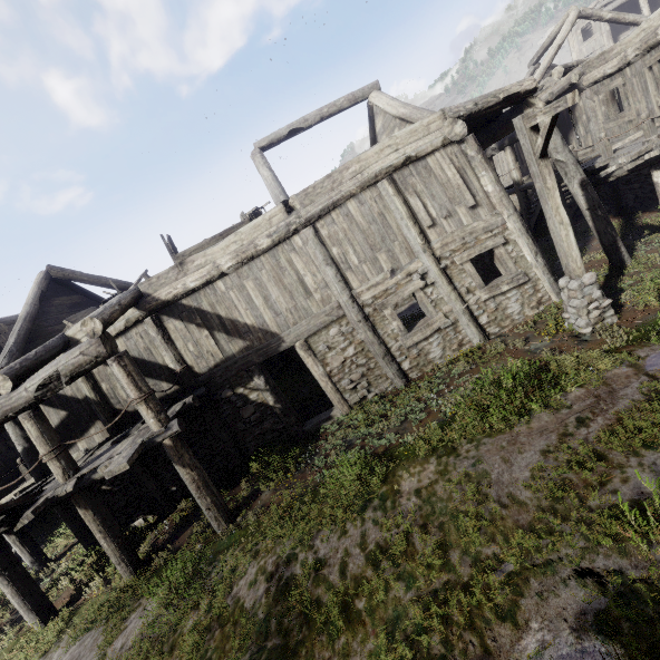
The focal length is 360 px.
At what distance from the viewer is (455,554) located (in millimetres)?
4668

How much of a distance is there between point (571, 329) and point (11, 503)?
1268 centimetres

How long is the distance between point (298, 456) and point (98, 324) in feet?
17.4

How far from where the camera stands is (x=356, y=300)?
9556 mm

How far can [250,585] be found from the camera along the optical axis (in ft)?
19.7

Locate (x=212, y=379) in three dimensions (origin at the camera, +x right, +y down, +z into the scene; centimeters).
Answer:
(-318, 134, 978)

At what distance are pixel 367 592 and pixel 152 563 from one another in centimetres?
572

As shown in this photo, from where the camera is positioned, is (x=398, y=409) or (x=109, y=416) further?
(x=109, y=416)

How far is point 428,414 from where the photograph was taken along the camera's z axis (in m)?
8.07

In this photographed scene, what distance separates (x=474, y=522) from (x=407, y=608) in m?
1.39

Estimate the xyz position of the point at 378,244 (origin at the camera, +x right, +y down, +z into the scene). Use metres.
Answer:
(1.30, -2.27, 9.45)

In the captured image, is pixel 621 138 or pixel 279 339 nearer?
pixel 279 339

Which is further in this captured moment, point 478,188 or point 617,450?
point 478,188

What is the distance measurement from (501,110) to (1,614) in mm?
19516

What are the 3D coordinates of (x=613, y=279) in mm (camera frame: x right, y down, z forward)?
(7459, -1337, 9155)

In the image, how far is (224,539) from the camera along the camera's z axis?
7.52 metres

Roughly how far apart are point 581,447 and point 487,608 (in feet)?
8.38

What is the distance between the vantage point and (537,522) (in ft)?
14.7

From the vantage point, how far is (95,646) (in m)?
6.59

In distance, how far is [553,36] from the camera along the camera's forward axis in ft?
61.9

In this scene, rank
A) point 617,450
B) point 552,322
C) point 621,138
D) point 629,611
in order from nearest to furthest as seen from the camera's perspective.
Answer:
point 629,611, point 617,450, point 552,322, point 621,138

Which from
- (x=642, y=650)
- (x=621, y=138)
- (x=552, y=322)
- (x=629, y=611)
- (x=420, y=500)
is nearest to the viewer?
(x=642, y=650)

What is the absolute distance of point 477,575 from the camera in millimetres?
4258
